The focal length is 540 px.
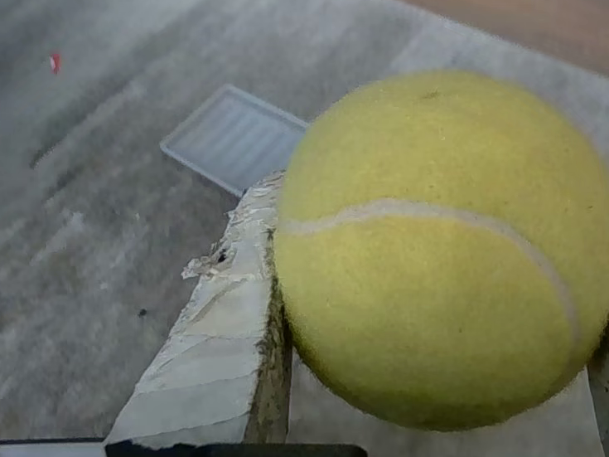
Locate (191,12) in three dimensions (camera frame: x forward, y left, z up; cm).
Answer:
(123.4, 24.6, 48.0)

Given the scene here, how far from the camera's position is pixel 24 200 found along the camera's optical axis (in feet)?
3.36

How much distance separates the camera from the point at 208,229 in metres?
0.91

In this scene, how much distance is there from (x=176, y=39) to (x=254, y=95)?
27.2 centimetres

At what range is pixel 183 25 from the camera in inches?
47.72

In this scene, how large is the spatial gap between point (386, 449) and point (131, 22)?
1057 millimetres

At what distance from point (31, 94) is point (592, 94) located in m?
1.11

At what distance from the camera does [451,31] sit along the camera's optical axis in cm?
105.1

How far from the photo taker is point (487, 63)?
98.6 centimetres

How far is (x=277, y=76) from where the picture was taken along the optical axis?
107.0cm

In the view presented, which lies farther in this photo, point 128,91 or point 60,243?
point 128,91

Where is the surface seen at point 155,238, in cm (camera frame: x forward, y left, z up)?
(92.2, 23.9, -1.6)

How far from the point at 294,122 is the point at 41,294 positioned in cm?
49.4

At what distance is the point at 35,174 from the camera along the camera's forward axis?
41.45 inches

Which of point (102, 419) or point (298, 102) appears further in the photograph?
point (298, 102)

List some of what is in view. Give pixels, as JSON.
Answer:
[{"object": "tennis ball", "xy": [448, 249]}]

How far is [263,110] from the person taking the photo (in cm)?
102.0

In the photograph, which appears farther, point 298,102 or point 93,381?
point 298,102
